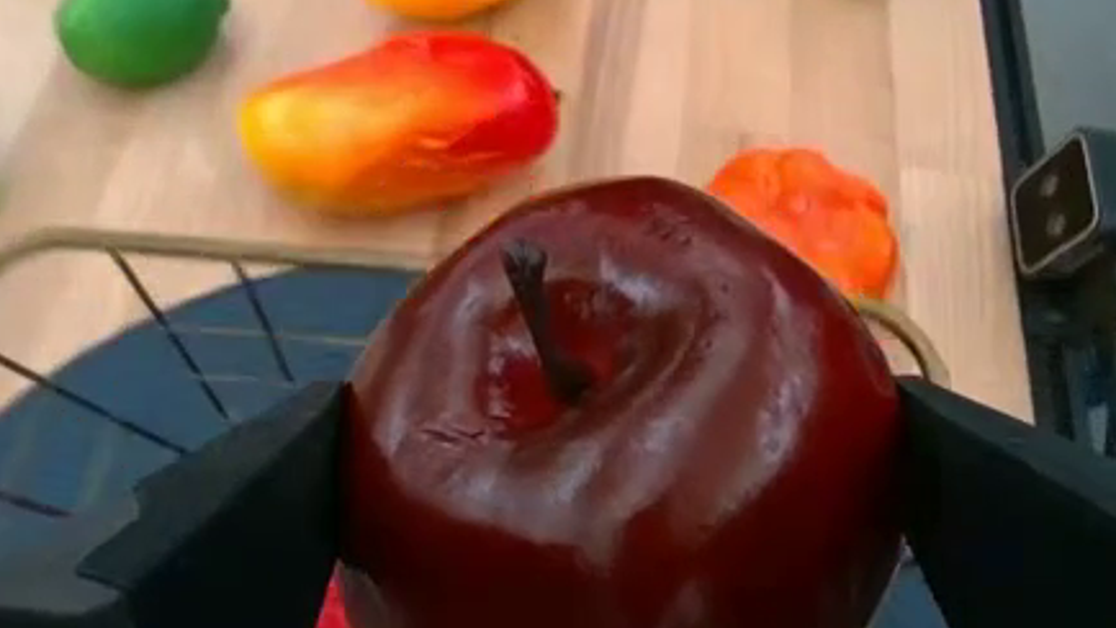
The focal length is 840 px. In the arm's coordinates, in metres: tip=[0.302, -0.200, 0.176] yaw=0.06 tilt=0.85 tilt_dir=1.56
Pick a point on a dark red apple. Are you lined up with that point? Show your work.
Dark red apple: at (623, 459)
Going straight down, the gripper lands at: (613, 421)
Offset right in the picture ≈ -0.004 m
Offset up in the picture ≈ -0.013 m
Picture right, in the arm's axes = (cos(yaw), sin(yaw)) = (cos(0.06), sin(0.06)) = (0.998, 0.060)
Picture up, in the arm's axes = (-sin(yaw), cos(yaw)) = (-0.060, 0.998)
Move = offset right * picture right + offset up * picture up = -0.004 * (0.998, 0.060) + (-0.013) * (-0.060, 0.998) = (-0.003, -0.013) m
New position = tip + move = (0.302, -0.200) + (-0.003, -0.013) = (0.299, -0.213) m
Length of the move = sqrt((-0.003)^2 + (-0.013)^2) = 0.013 m
Lined up (within 0.02 m)? 0.013 < 0.02, so yes
